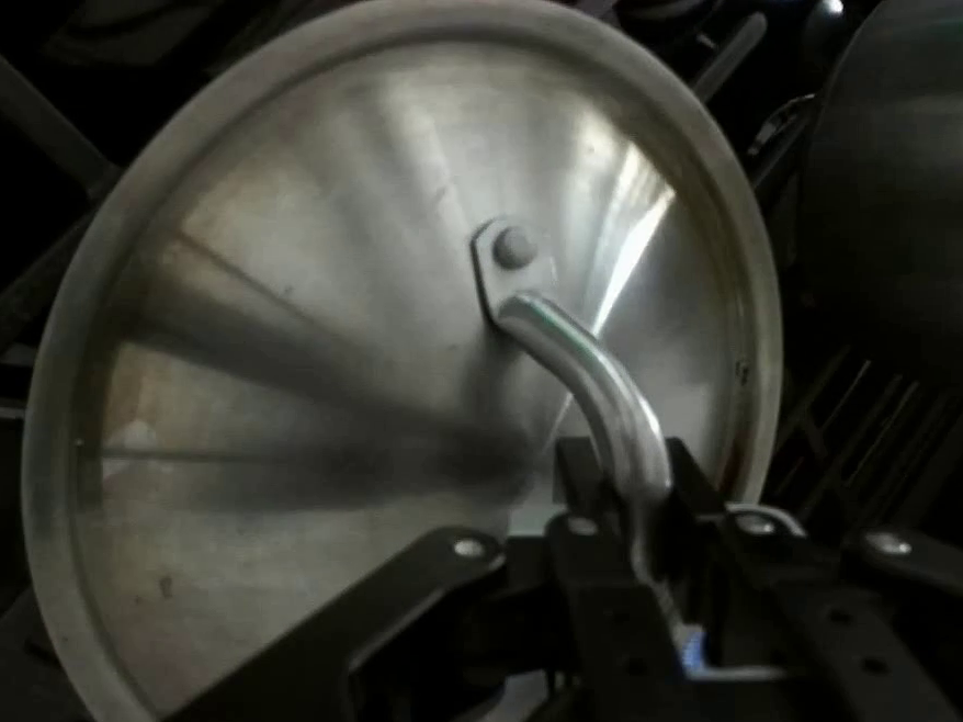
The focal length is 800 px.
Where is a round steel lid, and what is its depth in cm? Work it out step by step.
Position in the image: (293, 413)
Endpoints: (24, 470), (741, 173)
Span in pixels = √((741 - 24)² + (470 - 173)²) = 776 px
True span ≈ 16.6 cm
Distance = focal length · true span / span in pixels = 800 · 16.6 / 776 = 17.1 cm
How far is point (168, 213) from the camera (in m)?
0.144
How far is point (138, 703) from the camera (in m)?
0.153
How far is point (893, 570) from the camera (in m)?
0.114
